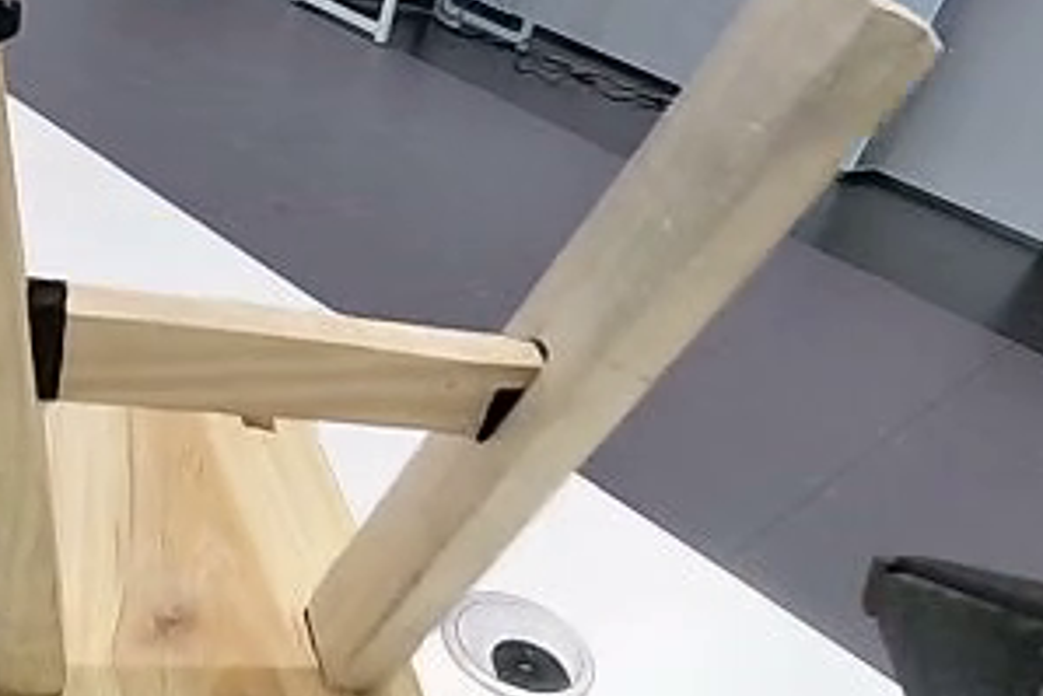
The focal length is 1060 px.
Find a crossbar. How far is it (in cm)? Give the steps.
Location: (271, 365)
Edge pixels: (31, 337), (511, 392)
Apparent size = sqrt((511 - 31)**2 + (392 - 337)**2) = 483 px
Actual size ~ 10.7 cm
Depth = focal length * actual size / apparent size = 1060 * 10.7 / 483 = 23.5 cm
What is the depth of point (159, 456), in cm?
37.5
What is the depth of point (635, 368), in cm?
23.2
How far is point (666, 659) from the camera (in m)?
0.404
